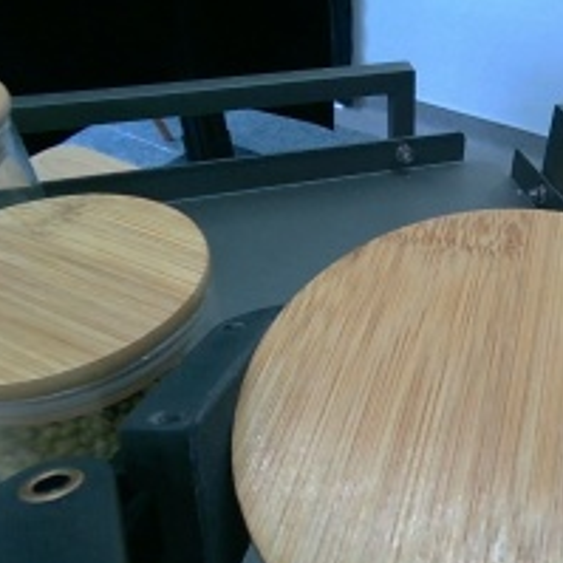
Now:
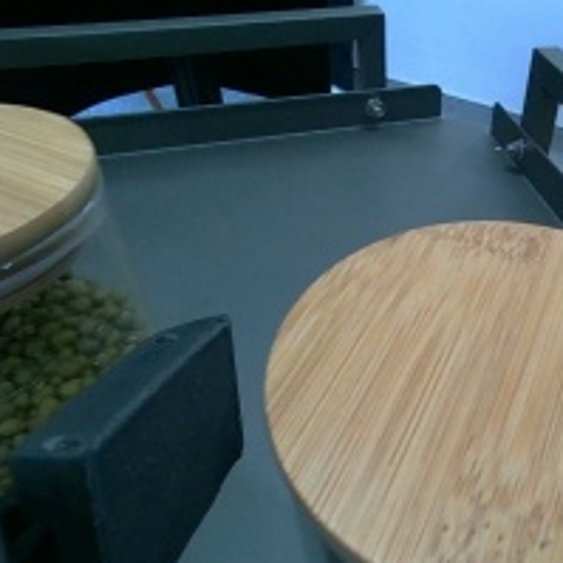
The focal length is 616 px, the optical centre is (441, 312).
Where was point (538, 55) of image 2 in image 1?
[559, 111]
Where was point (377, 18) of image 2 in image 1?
[409, 74]
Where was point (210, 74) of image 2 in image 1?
hidden
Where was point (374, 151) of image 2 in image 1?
[404, 196]
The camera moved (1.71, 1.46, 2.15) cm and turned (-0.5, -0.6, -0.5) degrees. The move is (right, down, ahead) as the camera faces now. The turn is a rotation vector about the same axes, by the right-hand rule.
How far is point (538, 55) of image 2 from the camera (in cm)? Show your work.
Same point in image 1: (559, 111)
Lens distortion: small
With the camera's turn undone = (559, 111) rotated by (0.5, 0.6, 0.5) degrees = (568, 106)
Shift in y = 106 - 55 = 51 px
Pixels from centre = 106 - 312 = -206 px
Depth = (focal length * move down - pixels from centre * move ahead) / shift = (616 * 1.46 - (-206) * 2.15) / 51 = (899.36 - (-442.9)) / 51 = 1342.26 / 51 = 26.3 cm
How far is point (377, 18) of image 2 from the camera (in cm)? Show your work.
Same point in image 1: (409, 74)
Lens distortion: small
With the camera's turn undone = (409, 74) rotated by (0.5, 0.6, 0.5) degrees = (417, 68)
Shift in y = 68 - 18 = 50 px
Pixels from centre = 68 - 312 = -244 px
Depth = (focal length * move down - pixels from centre * move ahead) / shift = (616 * 1.46 - (-244) * 2.15) / 50 = (899.36 - (-524.6)) / 50 = 1423.96 / 50 = 28.5 cm
